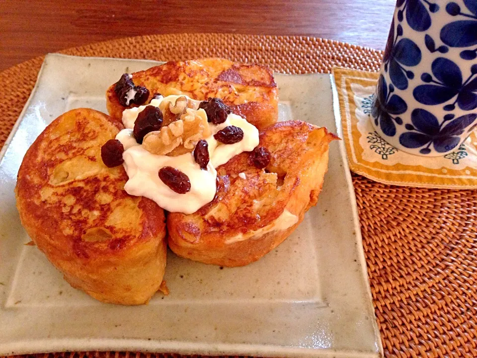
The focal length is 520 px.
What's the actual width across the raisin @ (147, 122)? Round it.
That'd be about 1 centimetre.
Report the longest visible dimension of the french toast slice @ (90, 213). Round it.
Roughly 8 centimetres at its longest.
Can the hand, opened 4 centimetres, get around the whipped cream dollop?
No
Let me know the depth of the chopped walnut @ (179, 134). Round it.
I'd say 21 centimetres.
